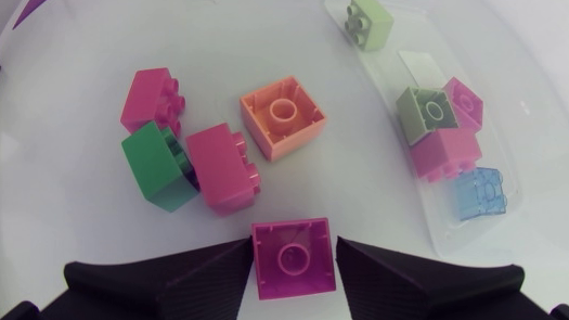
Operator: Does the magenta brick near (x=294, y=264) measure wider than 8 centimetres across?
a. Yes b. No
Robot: b
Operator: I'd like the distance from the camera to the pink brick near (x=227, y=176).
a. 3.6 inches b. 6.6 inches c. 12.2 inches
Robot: a
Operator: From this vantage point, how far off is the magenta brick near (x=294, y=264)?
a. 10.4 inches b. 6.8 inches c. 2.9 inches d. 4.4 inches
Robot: d
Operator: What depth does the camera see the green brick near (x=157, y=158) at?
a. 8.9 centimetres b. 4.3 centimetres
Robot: a
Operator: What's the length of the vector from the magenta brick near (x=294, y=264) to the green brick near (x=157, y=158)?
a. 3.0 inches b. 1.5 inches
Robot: a
